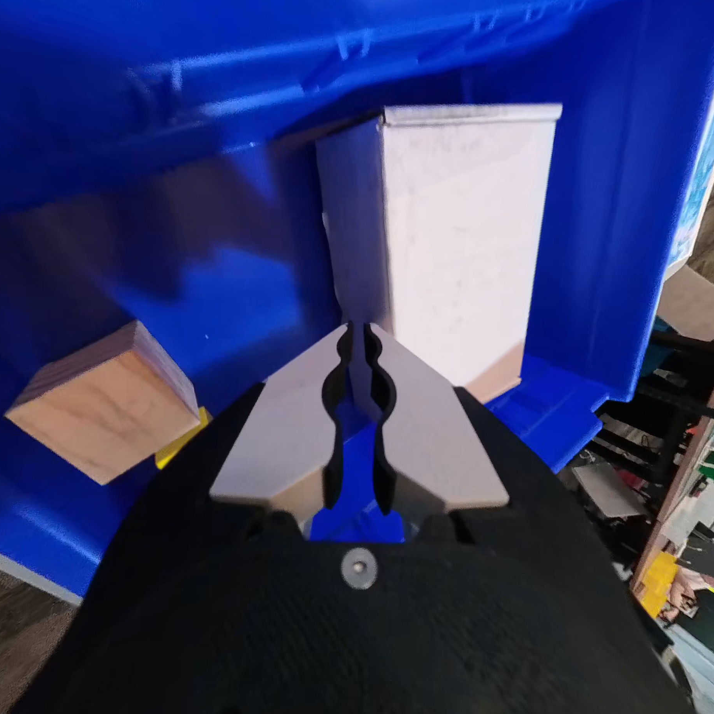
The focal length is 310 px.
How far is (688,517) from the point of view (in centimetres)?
219.5

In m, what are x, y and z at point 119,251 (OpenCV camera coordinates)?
(-0.094, -0.042, 0.124)

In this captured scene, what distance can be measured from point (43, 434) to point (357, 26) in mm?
143

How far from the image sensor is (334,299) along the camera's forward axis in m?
0.18

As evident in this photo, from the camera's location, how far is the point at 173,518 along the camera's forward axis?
0.06m

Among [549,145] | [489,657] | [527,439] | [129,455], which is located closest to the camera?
[489,657]

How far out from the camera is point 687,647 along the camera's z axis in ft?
13.82

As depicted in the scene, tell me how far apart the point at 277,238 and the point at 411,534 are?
0.14 metres

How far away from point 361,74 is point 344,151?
0.100 ft

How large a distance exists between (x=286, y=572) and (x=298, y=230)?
147 mm

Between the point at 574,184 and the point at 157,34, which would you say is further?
the point at 574,184

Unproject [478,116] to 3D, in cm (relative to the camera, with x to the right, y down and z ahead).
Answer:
(4.9, -9.7, 12.4)

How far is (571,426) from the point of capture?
198mm

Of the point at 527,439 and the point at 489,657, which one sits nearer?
the point at 489,657

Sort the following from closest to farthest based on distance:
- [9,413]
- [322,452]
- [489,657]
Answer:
[489,657], [322,452], [9,413]

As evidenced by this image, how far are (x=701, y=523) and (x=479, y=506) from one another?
4.84m

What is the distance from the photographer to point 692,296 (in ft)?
5.97

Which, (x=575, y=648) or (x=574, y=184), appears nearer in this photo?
(x=575, y=648)

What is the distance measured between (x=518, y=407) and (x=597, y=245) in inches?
4.33

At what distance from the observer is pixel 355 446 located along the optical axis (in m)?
0.23

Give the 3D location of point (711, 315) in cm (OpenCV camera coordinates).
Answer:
(204.9, -23.7, 177.4)

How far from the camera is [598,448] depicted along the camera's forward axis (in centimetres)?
255.7

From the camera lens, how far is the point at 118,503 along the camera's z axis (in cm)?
13.8
